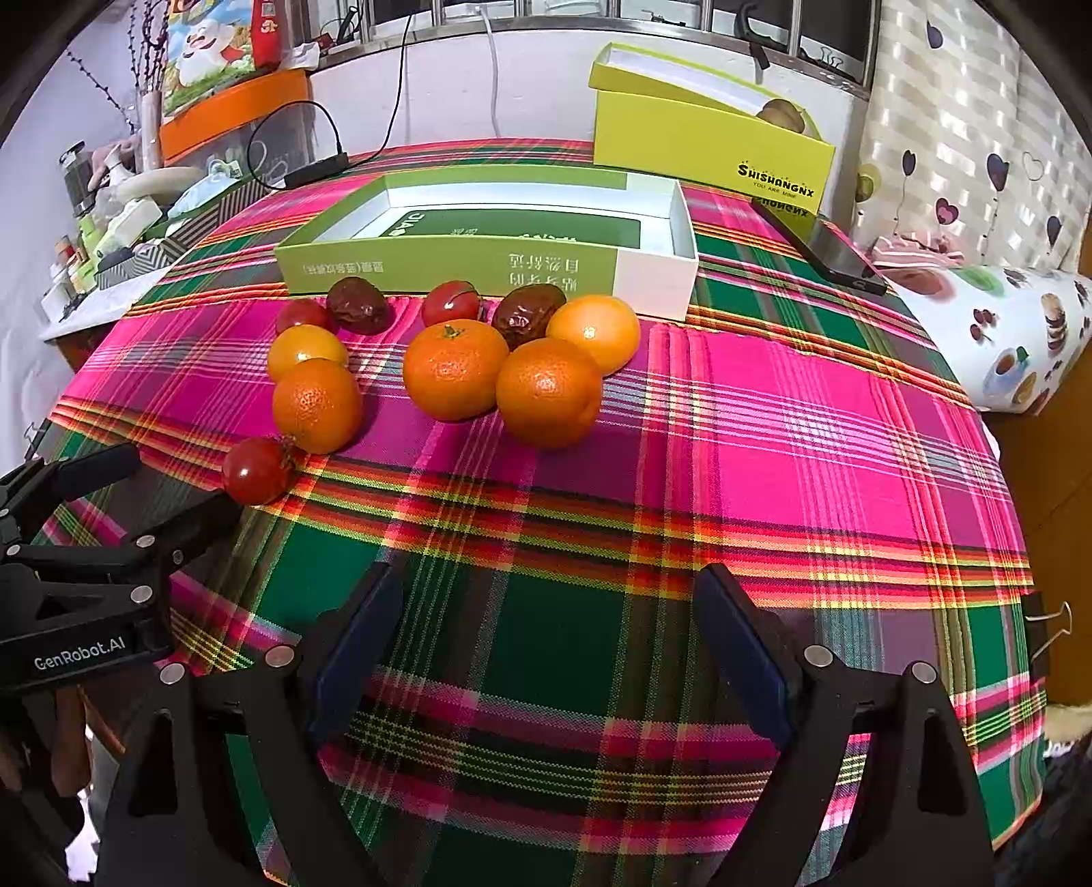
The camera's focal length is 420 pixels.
In the frame, is the yellow box seen at (669, 115) to the right or to the left of the green-and-white box seen at (495, 226)?
right
In this photo, which way must the phone travel vertically to reach the yellow box seen at (669, 115): up or down?
up
Depth from the camera, the green-and-white box seen at (495, 226) as reference: is the orange seen at (547, 386) closer or farther?
closer
If a person carried the orange seen at (547, 386) to the yellow box seen at (669, 115), would they be moving it farther from the camera or closer to the camera?
farther
Considering only width, is the orange seen at (547, 386) too wide to pass between fingers opened to 7 cm? (yes/no)
No.
Horizontally in the photo, is the path from the orange seen at (547, 386) to the phone to the right or to the left?
right
Image-space vertical direction needed to move the yellow box seen at (669, 115) onto the orange seen at (547, 386): up or down?
down
